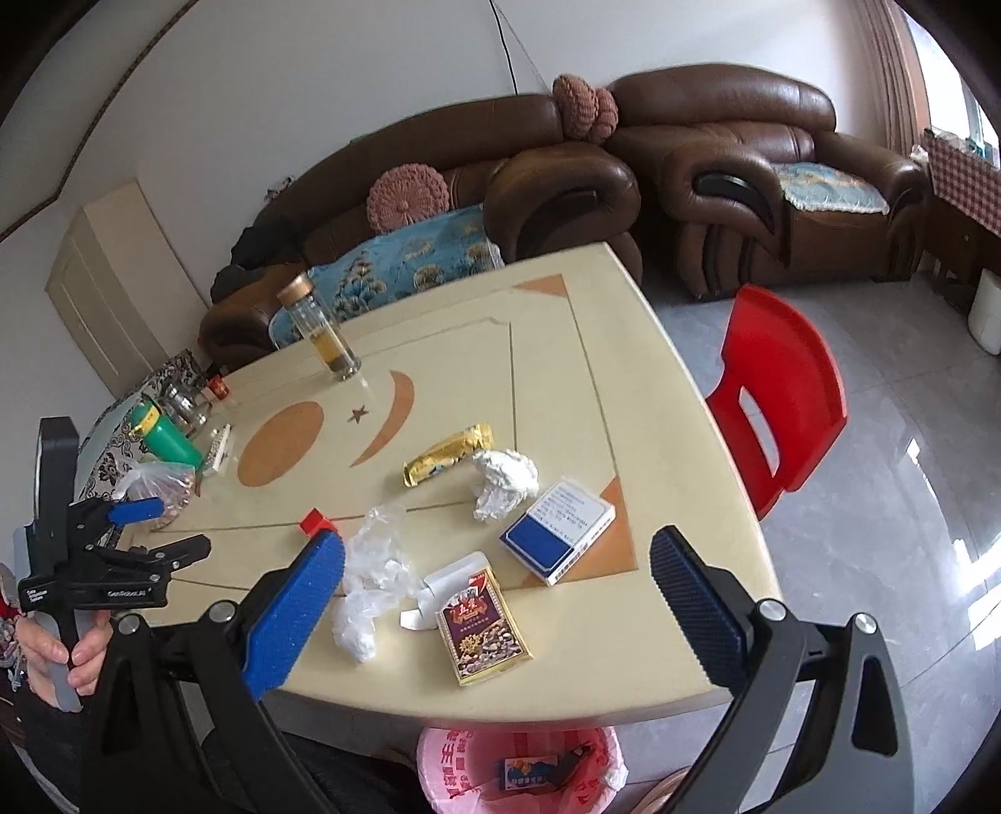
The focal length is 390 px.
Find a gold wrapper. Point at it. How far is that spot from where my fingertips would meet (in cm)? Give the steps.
Where the fingertips would meet: at (499, 529), depth ≈ 12.9 cm
Gold wrapper: at (448, 461), depth ≈ 41.6 cm
Forward = object depth − fingertip depth = 41.6 − 12.9 = 28.7 cm
Right of the fingertips ≈ -5.3 cm
Down from the fingertips ≈ 0.6 cm
Distance = √(forward² + right² + down²) = √(28.7² + (-5.3)² + 0.6²) = 29.2 cm
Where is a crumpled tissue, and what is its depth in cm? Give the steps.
Position in the image: (505, 484)
Edges: (504, 450), (507, 516)
Size in pixels = √((507 − 504)² + (516 − 450)²) = 66 px
True size ≈ 6.4 cm
Depth = focal length × true size / size in pixels = 390 × 6.4 / 66 = 37.8 cm
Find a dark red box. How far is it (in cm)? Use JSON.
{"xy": [482, 628], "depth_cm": 27.0}
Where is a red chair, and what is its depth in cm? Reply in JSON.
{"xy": [782, 388], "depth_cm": 41.5}
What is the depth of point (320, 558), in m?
0.096
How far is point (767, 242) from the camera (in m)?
0.982
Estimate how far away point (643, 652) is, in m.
0.237
